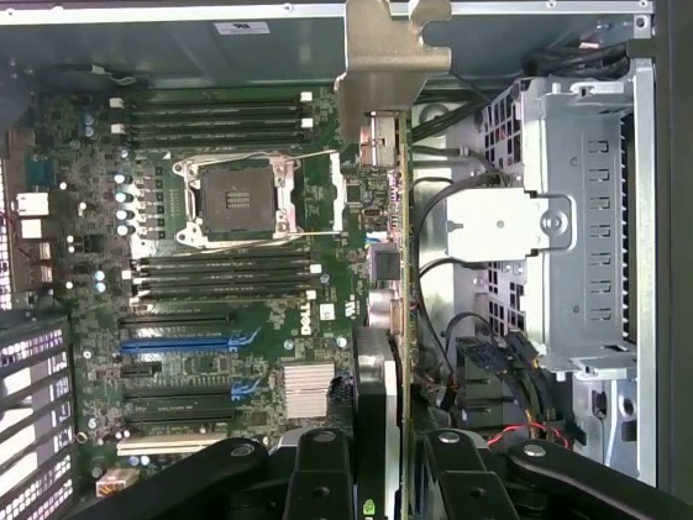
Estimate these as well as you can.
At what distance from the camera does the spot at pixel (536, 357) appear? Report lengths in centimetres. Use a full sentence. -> The spot at pixel (536, 357) has a depth from the camera of 31.8cm.
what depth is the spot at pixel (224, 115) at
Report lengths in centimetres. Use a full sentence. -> Seen from the camera, the spot at pixel (224, 115) lies at a depth of 39.2cm.
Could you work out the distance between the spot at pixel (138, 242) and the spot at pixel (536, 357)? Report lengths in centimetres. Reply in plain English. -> Straight-line distance, the spot at pixel (138, 242) to the spot at pixel (536, 357): 31.5cm.
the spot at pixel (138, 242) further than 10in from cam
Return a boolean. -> True
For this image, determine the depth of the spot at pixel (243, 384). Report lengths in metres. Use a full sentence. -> Measured from the camera, the spot at pixel (243, 384) is 0.404m away.
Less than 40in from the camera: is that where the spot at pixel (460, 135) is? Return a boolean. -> True
